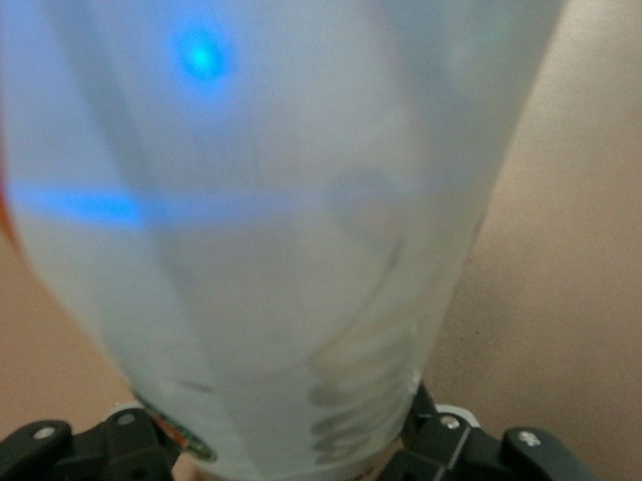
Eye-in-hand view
- tool-frame up/down offset to the can: up 71 mm
- the can depth: 186 mm
